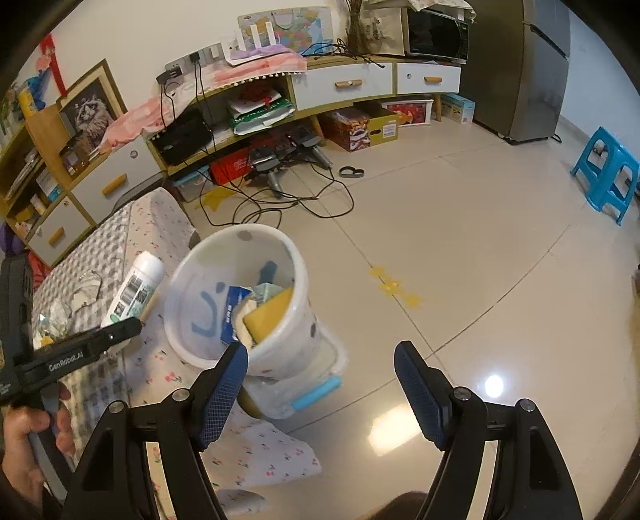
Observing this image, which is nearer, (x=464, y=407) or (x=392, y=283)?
(x=464, y=407)

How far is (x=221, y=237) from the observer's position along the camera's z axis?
1.020 ft

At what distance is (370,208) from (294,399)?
0.593 metres

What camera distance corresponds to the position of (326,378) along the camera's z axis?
37.2cm

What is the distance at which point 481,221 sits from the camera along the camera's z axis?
0.659m

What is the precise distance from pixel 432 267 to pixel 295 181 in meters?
0.575

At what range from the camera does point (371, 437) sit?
41.6cm

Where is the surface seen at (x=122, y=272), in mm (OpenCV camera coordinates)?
(-322, -15, 304)

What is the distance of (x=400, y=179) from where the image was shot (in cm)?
80.3

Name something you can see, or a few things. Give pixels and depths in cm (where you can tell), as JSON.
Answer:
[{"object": "bucket", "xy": [280, 344], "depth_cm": 22.9}, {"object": "bottle", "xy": [134, 290], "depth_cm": 19.1}, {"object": "blue packet", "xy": [230, 304], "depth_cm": 35.8}, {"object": "yellow sponge", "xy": [268, 316], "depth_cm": 30.9}, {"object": "TV cabinet", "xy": [344, 84], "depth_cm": 74.6}, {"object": "blue stool", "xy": [608, 172]}]

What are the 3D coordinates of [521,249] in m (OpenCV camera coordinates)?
(0.635, -0.103, 0.585)

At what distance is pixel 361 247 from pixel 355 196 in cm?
22.2

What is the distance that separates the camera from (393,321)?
538mm

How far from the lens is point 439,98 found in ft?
3.125

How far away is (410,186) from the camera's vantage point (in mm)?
777

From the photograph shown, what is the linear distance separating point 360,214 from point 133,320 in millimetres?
668

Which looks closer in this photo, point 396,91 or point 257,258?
point 257,258

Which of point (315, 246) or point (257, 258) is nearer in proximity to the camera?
point (257, 258)
